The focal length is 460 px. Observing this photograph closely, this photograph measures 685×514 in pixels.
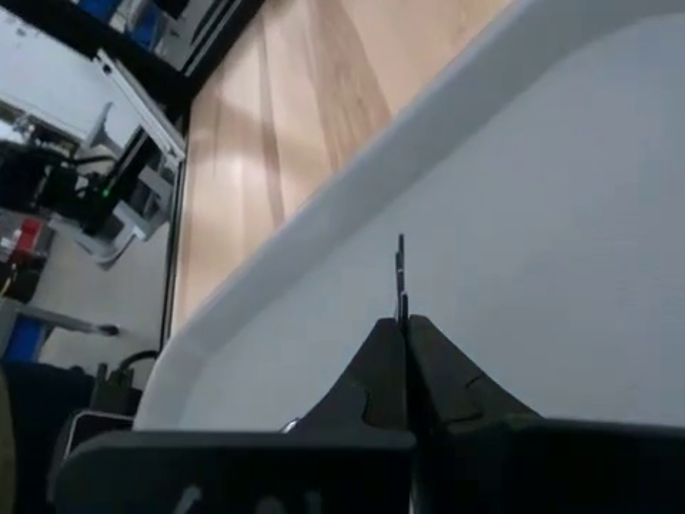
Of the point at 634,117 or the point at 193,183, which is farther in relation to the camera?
the point at 193,183

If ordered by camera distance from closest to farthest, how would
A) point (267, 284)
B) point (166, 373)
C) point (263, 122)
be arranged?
point (267, 284) < point (166, 373) < point (263, 122)

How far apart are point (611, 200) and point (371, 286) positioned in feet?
0.327

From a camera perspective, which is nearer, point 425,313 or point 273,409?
point 425,313

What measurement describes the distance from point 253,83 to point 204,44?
183 millimetres

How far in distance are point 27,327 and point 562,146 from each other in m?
3.117

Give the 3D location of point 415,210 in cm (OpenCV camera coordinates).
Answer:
(3.2, -2.0, 20.1)

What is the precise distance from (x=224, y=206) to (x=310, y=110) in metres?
0.105

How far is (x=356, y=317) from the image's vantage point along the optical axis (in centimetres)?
20.3

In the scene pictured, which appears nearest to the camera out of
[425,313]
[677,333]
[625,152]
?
[677,333]

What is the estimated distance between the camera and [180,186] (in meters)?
0.473

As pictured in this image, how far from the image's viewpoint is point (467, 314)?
0.527 ft

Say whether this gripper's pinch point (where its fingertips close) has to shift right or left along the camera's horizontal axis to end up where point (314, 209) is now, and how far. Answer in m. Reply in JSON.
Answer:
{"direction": "left", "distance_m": 0.025}

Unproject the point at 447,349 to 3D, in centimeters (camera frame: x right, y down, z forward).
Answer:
(2.0, 1.7, 8.5)

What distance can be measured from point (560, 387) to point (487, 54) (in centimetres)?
12.8

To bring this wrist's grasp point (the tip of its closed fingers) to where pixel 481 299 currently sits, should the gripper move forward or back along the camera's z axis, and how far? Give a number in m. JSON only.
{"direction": "forward", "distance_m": 0.050}

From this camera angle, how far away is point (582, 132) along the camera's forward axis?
0.504 ft

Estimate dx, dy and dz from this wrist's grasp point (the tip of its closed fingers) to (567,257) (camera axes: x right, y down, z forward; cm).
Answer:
(5.8, -1.9, 3.2)

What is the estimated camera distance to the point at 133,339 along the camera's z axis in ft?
8.464

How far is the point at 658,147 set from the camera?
13.3cm

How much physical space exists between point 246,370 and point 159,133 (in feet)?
1.204

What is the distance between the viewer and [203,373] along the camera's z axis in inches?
11.35

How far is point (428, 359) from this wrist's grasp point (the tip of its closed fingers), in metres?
0.029

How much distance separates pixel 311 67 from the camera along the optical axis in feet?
1.115

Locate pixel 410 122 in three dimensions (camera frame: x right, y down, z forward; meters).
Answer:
(0.029, -0.057, 0.197)

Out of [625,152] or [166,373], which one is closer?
[625,152]

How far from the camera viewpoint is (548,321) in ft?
0.454
